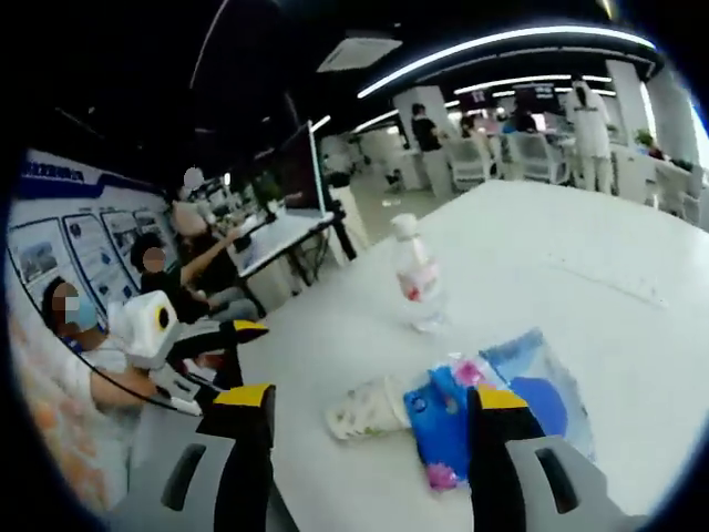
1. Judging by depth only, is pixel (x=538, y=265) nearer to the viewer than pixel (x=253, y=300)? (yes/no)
yes
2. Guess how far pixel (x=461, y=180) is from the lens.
roughly 255 cm
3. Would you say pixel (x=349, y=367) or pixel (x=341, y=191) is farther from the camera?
pixel (x=341, y=191)
